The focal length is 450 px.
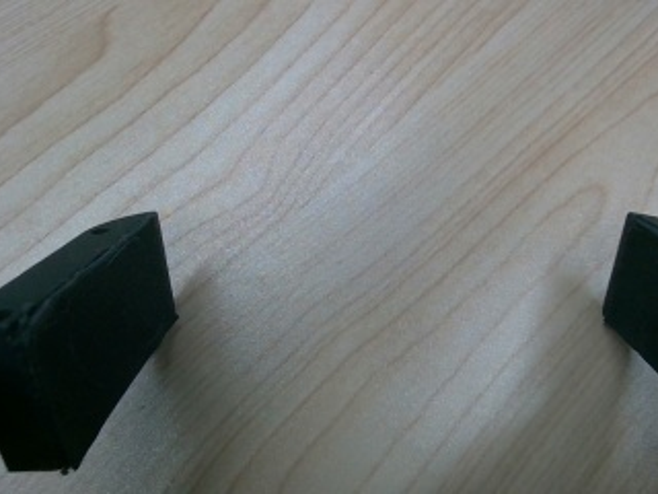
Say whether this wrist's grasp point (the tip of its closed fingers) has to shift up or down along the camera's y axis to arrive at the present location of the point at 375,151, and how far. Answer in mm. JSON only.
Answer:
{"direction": "up", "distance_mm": 19}

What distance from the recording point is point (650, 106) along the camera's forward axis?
11.1 centimetres

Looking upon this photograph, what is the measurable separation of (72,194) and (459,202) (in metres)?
0.091

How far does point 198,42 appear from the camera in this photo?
125 millimetres

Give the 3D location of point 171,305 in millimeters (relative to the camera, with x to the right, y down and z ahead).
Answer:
(-32, 12, 94)

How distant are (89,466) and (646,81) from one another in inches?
6.27

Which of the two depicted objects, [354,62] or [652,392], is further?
[354,62]

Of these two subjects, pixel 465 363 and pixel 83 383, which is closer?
pixel 83 383

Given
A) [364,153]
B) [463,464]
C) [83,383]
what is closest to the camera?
[83,383]

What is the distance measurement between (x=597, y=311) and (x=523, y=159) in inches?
1.57

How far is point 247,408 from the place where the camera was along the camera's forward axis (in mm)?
90

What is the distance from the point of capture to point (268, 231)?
103 millimetres

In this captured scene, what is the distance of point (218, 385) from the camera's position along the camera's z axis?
9.2 cm

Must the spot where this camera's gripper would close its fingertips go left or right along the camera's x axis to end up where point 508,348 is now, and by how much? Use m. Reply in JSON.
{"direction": "right", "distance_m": 0.025}

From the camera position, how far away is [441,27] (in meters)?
0.123

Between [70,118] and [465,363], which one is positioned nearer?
[465,363]

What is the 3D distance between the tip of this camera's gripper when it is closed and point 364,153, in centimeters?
1.9

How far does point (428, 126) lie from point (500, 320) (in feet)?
0.167

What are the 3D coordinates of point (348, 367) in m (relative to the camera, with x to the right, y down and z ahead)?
(0.004, 0.025, 0.091)

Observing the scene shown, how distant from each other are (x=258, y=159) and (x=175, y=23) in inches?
2.02

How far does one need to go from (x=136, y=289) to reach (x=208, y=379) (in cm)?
2.8

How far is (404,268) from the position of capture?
9.8 centimetres

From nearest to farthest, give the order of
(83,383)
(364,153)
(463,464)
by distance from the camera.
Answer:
(83,383)
(463,464)
(364,153)

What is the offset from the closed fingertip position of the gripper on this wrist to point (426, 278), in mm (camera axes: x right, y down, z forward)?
(9, 12, -10)

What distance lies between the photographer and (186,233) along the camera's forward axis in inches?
4.10

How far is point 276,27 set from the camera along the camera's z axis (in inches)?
4.94

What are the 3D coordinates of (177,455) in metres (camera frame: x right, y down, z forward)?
(-0.029, 0.040, 0.087)
